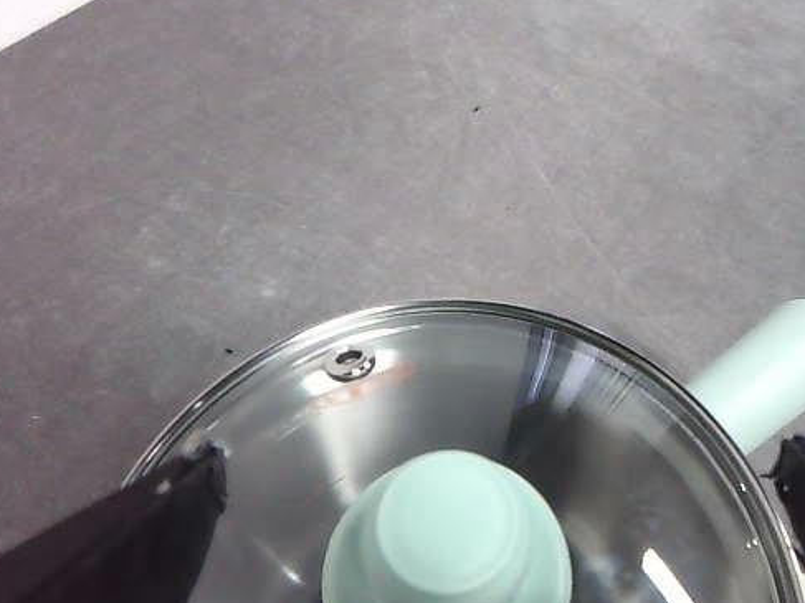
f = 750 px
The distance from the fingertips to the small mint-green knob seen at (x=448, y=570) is 2.4 cm.
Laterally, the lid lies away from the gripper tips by 4.4 cm to the right.
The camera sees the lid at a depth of 18.7 cm.
